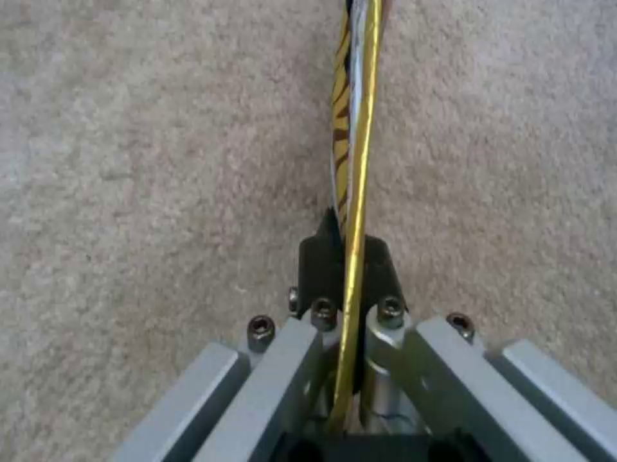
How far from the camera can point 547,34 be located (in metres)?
0.195

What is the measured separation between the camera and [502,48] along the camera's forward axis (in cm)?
18.7

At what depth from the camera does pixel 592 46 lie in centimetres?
19.6

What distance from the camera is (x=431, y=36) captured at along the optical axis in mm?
183

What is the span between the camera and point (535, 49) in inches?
7.47

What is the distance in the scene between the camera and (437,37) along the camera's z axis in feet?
0.602

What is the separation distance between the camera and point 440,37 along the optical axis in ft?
0.604

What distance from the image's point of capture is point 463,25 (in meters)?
0.190

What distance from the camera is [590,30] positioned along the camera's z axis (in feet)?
0.662
